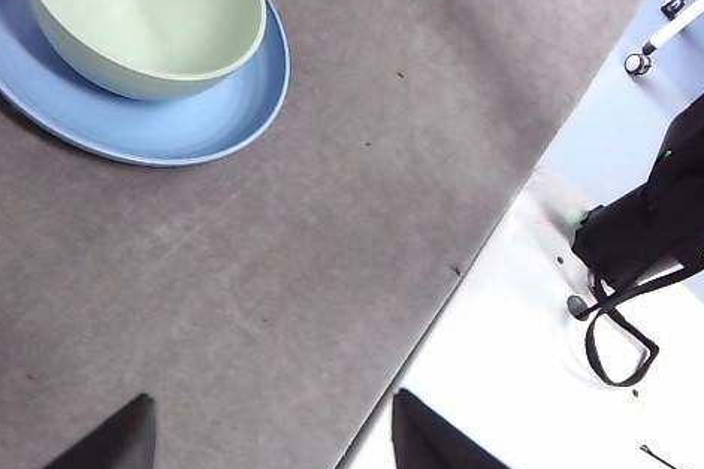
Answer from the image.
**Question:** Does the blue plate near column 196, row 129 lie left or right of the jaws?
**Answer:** Left

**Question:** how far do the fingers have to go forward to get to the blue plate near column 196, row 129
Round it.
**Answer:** 31 cm

